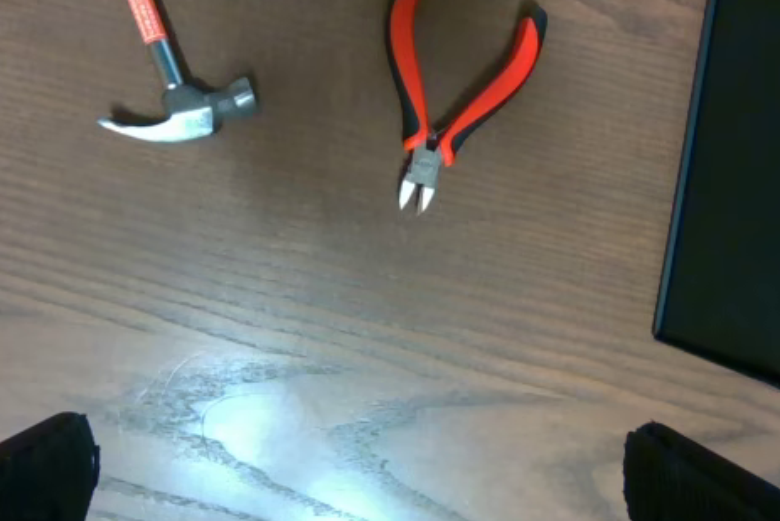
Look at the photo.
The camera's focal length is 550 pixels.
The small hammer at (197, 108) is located 18.1 centimetres from the end effector's fingertips.
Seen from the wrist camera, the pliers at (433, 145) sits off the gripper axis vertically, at 0.8 centimetres up.
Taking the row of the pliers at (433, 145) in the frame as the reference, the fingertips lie below it.
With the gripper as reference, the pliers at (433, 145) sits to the right.
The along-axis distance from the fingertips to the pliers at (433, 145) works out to 17.4 centimetres.
